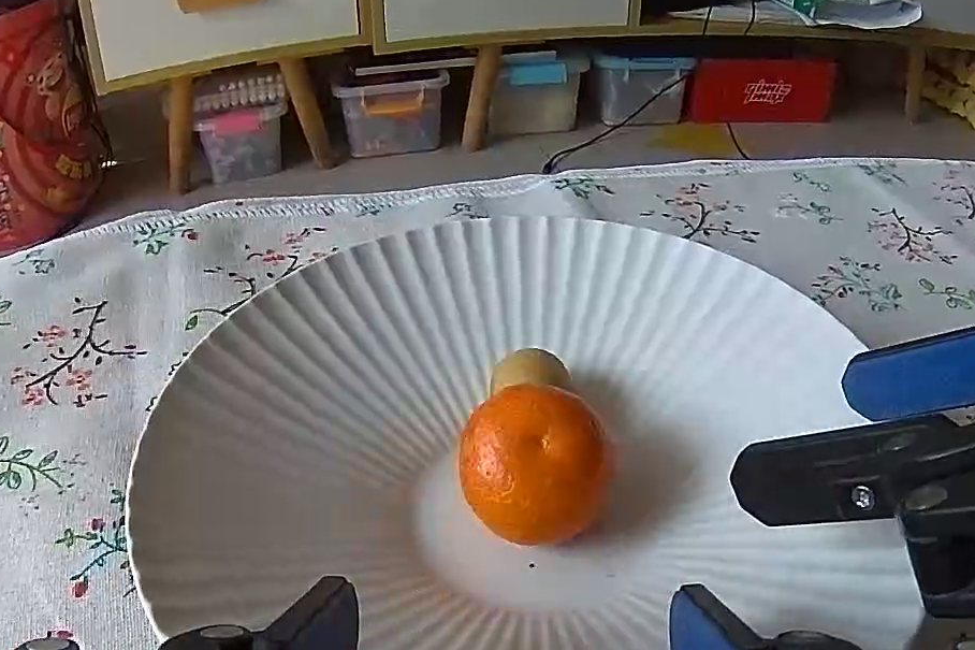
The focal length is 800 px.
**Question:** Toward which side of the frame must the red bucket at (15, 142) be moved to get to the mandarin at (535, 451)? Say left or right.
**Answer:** right

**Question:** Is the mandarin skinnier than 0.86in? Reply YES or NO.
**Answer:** NO

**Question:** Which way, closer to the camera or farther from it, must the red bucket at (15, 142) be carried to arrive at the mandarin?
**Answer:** closer

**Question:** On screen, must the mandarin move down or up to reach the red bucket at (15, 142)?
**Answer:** up

